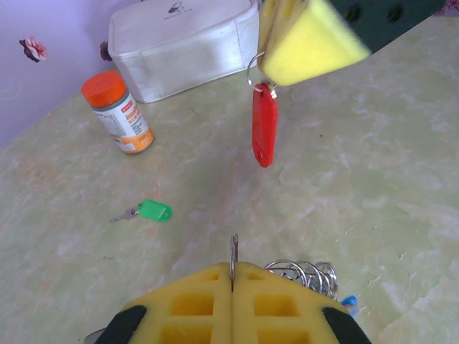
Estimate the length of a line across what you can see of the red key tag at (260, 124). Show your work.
Physical span ≈ 1.3 cm
Endpoints: (252, 124), (277, 124)
Span in pixels = 277 - 252 = 25 px
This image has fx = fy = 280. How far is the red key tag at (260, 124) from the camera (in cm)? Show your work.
Distance = focal length · physical span / span in pixels = 280 · 1.3 / 25 = 14.6 cm
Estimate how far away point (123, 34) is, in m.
0.48
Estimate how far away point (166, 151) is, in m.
0.40
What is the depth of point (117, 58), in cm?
43.6
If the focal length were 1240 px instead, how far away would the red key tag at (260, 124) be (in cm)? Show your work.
Distance = focal length · physical span / span in pixels = 1240 · 1.3 / 25 = 64.5 cm
